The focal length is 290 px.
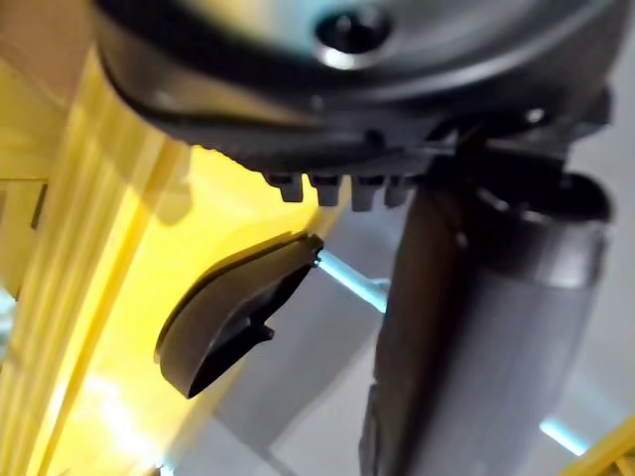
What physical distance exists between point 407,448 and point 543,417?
0.093 ft

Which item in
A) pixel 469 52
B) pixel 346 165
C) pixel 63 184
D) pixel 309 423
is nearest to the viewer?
pixel 469 52

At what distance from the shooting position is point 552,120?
0.046 metres

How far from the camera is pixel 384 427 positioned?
0.073m

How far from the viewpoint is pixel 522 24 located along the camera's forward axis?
3.6 cm

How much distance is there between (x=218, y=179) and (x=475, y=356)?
162 millimetres

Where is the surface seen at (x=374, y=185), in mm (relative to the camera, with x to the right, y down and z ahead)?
(14, -23, 97)

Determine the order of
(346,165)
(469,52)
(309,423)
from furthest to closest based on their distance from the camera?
1. (309,423)
2. (346,165)
3. (469,52)

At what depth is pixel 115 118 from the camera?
106 mm

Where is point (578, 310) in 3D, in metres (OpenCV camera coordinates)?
(0.036, 0.008, 0.043)

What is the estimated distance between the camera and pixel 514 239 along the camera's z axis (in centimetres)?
4.2

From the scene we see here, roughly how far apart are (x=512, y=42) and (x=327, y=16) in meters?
0.024

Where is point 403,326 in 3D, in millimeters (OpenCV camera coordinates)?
(15, 15, 62)

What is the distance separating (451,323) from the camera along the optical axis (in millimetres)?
49

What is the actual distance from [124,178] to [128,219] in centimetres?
2.0

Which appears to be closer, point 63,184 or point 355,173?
point 355,173

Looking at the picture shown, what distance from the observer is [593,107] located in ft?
0.169

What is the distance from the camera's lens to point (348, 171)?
63mm

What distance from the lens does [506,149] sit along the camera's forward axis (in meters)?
0.048

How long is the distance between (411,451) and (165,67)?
0.083 metres

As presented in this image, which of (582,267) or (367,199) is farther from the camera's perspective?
(367,199)

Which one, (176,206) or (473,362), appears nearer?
(473,362)

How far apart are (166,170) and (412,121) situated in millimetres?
120
